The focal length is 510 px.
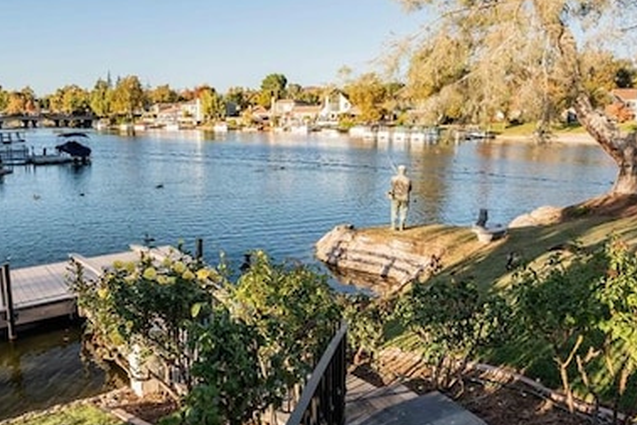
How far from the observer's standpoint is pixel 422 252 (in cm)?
1589

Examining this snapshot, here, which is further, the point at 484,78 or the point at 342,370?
the point at 484,78

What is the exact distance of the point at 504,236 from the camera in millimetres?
15038

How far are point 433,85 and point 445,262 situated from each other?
4.88 meters

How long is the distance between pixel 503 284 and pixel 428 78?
5.77 m

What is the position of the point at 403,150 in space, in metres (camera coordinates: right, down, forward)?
(9.35, -6.95, 59.13)

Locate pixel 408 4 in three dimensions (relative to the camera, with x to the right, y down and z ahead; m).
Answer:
(2.35, -5.58, 14.06)

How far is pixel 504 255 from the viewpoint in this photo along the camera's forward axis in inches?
526

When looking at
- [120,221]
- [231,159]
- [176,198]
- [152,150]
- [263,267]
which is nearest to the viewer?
[263,267]

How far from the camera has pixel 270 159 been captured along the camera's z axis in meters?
50.5

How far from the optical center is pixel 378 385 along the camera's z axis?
7.28 metres

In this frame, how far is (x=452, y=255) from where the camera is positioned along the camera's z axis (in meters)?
14.9

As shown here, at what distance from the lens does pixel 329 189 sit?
109 ft

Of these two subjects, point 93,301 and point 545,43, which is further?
point 545,43

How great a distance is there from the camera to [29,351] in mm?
10344

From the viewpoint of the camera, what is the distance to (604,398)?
227 inches

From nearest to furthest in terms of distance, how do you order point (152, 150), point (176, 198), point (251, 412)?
point (251, 412) < point (176, 198) < point (152, 150)

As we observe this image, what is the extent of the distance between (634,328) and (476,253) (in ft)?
35.9

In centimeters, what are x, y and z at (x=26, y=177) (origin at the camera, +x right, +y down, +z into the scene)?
(-2268, -268, 3721)

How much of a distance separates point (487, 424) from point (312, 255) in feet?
44.0

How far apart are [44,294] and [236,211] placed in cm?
1475

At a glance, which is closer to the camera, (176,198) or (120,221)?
(120,221)

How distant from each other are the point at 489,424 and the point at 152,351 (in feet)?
11.5
